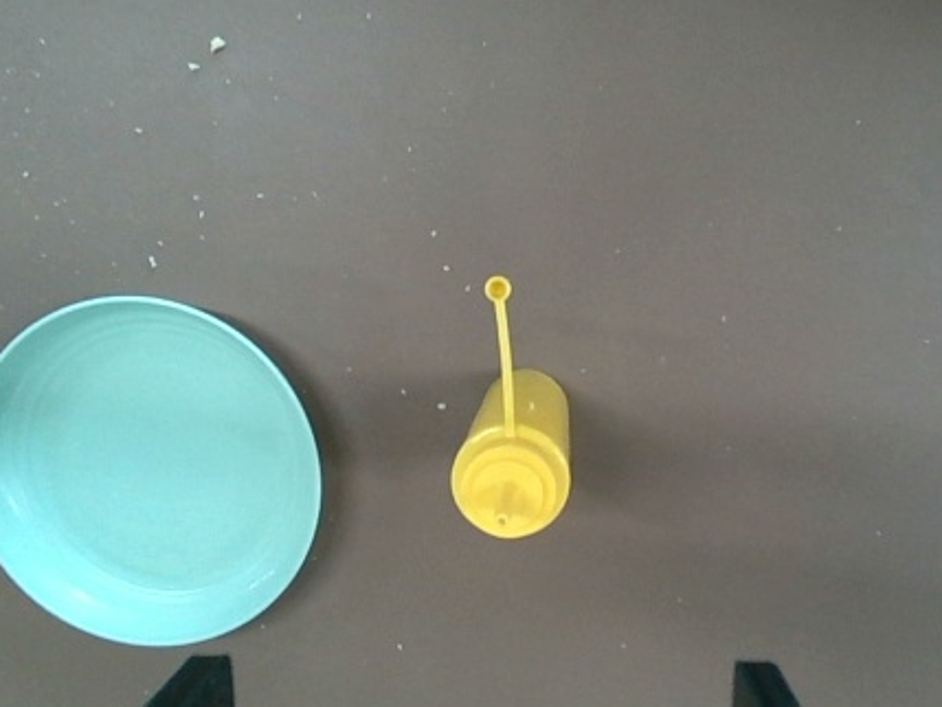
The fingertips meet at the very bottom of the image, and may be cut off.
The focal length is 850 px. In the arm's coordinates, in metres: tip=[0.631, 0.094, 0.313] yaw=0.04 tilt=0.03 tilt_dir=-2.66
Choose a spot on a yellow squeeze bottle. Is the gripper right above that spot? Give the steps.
Yellow squeeze bottle: pixel (510, 477)
Going straight down, the gripper lands at: (528, 467)
Error right in the picture: about -0.007 m
Error up in the picture: about -0.004 m
Picture right, in the arm's axes = (cos(yaw), sin(yaw)) = (cos(0.04), sin(0.04)) = (0.999, 0.040)
Picture up, in the arm's axes = (-sin(yaw), cos(yaw)) = (-0.040, 0.999)
Move = error right * picture right + error up * picture up = -0.007 * (0.999, 0.040) + (-0.004) * (-0.040, 0.999) = (-0.007, -0.004) m
New position = tip + move = (0.631, 0.094) + (-0.007, -0.004) = (0.624, 0.090) m
Length of the move = sqrt((-0.007)^2 + (-0.004)^2) = 0.008 m
Lined up (within 0.02 m)? 0.008 < 0.02, so yes
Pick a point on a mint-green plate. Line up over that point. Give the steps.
Mint-green plate: pixel (143, 475)
Going straight down, the gripper lands at: (528, 467)
Error right in the picture: about -0.227 m
Error up in the picture: about -0.039 m
Picture right, in the arm's axes = (cos(yaw), sin(yaw)) = (cos(0.04), sin(0.04)) = (0.999, 0.040)
Picture up, in the arm's axes = (-sin(yaw), cos(yaw)) = (-0.040, 0.999)
Move = error right * picture right + error up * picture up = -0.227 * (0.999, 0.040) + (-0.039) * (-0.040, 0.999) = (-0.225, -0.048) m
New position = tip + move = (0.631, 0.094) + (-0.225, -0.048) = (0.406, 0.046) m
Length of the move = sqrt((-0.225)^2 + (-0.048)^2) = 0.230 m
Lined up before moving (within 0.02 m)? 0.230 >= 0.02, so no
